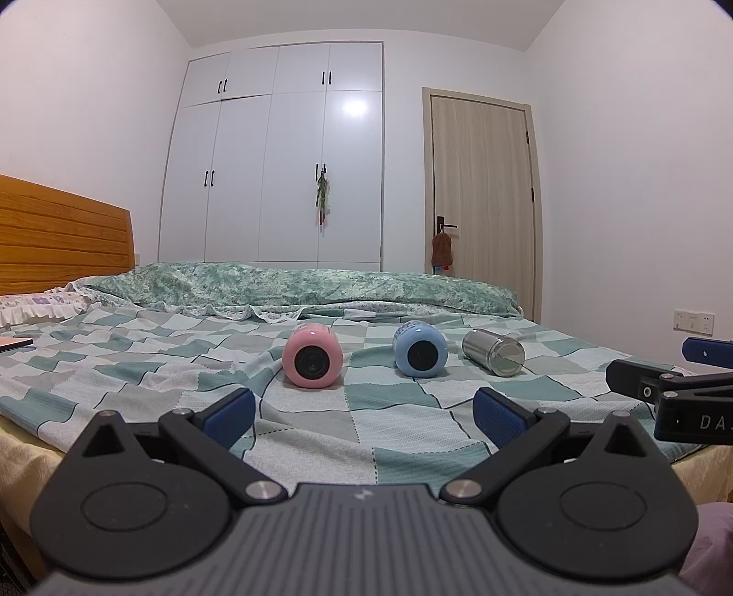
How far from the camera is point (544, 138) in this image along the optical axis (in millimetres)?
2167

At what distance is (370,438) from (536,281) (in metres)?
2.433

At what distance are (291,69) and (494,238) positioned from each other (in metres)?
2.047

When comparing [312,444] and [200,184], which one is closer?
[312,444]

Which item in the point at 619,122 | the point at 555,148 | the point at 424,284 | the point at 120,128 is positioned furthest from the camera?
the point at 555,148

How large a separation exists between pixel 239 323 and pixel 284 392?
613 mm

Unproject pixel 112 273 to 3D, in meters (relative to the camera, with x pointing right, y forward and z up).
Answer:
(-1.477, 1.595, 0.193)

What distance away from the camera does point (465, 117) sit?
7.368 ft

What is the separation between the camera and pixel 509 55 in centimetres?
220.6

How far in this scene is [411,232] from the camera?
2.293 meters

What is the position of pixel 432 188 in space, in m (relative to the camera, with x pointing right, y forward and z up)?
(0.465, 2.277, 0.830)

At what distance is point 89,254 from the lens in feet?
4.528

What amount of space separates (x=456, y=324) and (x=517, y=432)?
942 mm

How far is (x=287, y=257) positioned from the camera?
2284 mm

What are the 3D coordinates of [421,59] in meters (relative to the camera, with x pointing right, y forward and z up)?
(0.449, 2.206, 1.984)

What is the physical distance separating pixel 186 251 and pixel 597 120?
9.616 feet

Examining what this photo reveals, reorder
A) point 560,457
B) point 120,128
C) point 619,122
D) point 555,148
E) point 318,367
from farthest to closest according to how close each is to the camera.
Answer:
point 555,148 > point 120,128 > point 619,122 > point 318,367 > point 560,457

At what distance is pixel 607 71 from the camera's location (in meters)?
1.275

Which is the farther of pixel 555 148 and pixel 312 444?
pixel 555 148

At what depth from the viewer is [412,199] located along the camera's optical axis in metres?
2.279

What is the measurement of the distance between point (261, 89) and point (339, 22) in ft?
2.912

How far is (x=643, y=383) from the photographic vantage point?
0.126 metres
